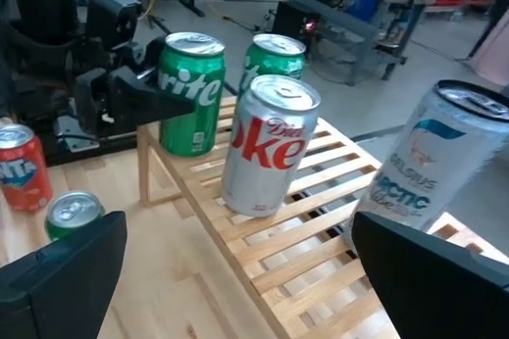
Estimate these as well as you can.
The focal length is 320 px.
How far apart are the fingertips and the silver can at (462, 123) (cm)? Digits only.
17.0
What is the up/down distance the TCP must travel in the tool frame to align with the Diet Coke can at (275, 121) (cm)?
0.9 up
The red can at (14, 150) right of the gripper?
No.
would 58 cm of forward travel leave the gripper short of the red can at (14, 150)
No.
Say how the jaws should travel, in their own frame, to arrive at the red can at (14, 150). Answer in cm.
27.5 to the left, 6.1 down, 29.8 forward
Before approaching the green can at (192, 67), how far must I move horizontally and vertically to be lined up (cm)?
3.3 to the left, 4.5 up
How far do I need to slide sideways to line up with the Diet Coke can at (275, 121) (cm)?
3.1 to the right
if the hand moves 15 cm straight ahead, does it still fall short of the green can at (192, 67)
Yes.
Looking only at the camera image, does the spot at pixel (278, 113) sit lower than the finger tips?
No.
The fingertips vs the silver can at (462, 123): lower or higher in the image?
Lower.
